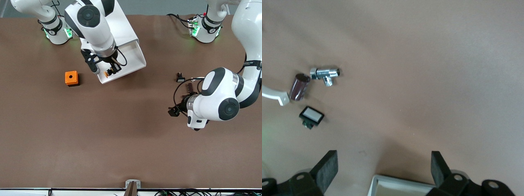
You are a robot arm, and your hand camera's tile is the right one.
Input: From the fingertips, how would one move along the gripper's axes to arrive at the chrome fitting located at x=325, y=73? Measure in mm.
Output: 135mm left, then 102mm up, then 175mm forward
